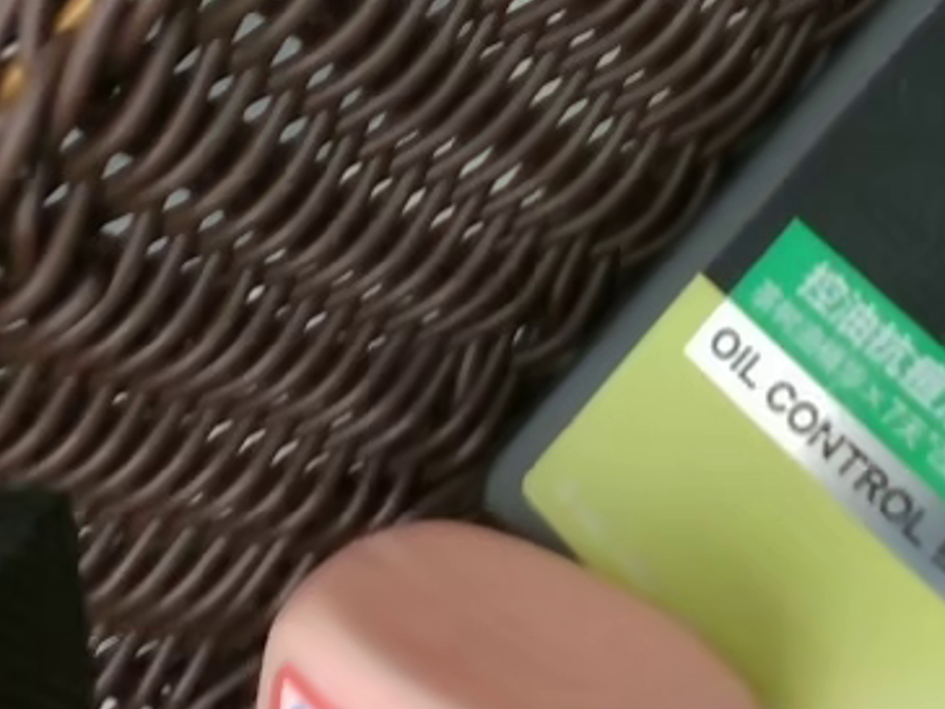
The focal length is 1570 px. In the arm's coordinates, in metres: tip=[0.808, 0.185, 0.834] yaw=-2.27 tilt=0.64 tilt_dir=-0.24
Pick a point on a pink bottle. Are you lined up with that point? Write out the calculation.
Pink bottle: at (512, 658)
Spot straight below the gripper: (723, 495)
Offset right in the image ≈ -0.015 m
Offset up in the image ≈ -0.014 m
Image right, in the arm's axes = (cos(yaw), sin(yaw)) = (cos(-2.27), sin(-2.27)) = (-0.644, -0.765)
Image up, in the arm's axes = (-sin(yaw), cos(yaw)) = (0.765, -0.644)
Move = offset right × image right + offset up × image up = -0.015 × (-0.644, -0.765) + (-0.014) × (0.765, -0.644) = (-0.001, 0.020) m
Goal = tip + move = (0.808, 0.185) + (-0.001, 0.020) = (0.807, 0.205) m
Distance to move = √((-0.001)² + 0.020²) = 0.02002 m
Lined up (within 0.02 m)? 0.02002 ≥ 0.02, so no
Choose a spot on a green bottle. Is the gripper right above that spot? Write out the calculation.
Green bottle: at (925, 375)
Spot straight below the gripper: (723, 495)
Offset right in the image ≈ 0.022 m
Offset up in the image ≈ 0.012 m
Image right, in the arm's axes = (cos(yaw), sin(yaw)) = (cos(-2.27), sin(-2.27)) = (-0.644, -0.765)
Image up, in the arm's axes = (-sin(yaw), cos(yaw)) = (0.765, -0.644)
Move = offset right × image right + offset up × image up = 0.022 × (-0.644, -0.765) + 0.012 × (0.765, -0.644) = (-0.005, -0.025) m
Goal = tip + move = (0.808, 0.185) + (-0.005, -0.025) = (0.803, 0.160) m
Distance to move = √((-0.005)² + (-0.025)²) = 0.025 m
Lined up (within 0.02 m)? 0.025 ≥ 0.02, so no
